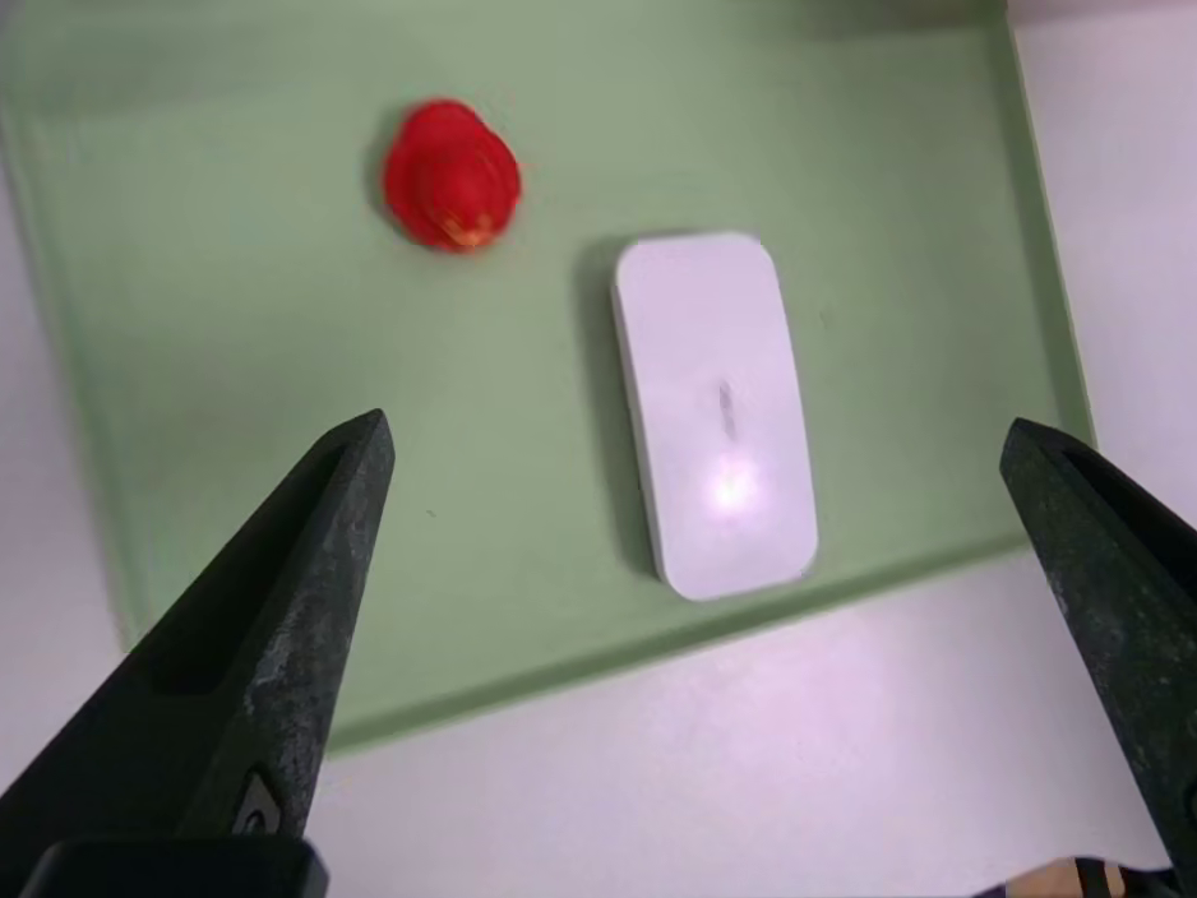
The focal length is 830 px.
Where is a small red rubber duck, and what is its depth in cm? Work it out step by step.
Position in the image: (453, 167)
Edges: (399, 132), (501, 234)
Apparent span = sqrt((501 - 399)**2 + (234 - 132)**2) = 144 px
True span ~ 4.8 cm
Depth = focal length * true span / apparent span = 830 * 4.8 / 144 = 27.7 cm
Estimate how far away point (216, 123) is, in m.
0.279
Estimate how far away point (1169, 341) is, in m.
0.385
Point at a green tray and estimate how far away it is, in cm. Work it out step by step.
Position in the image: (810, 123)
Edges: (72, 397), (1041, 196)
Apparent span = sqrt((1041 - 72)**2 + (397 - 196)**2) = 990 px
True span ~ 38.6 cm
Depth = focal length * true span / apparent span = 830 * 38.6 / 990 = 32.4 cm
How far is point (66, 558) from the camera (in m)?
0.266
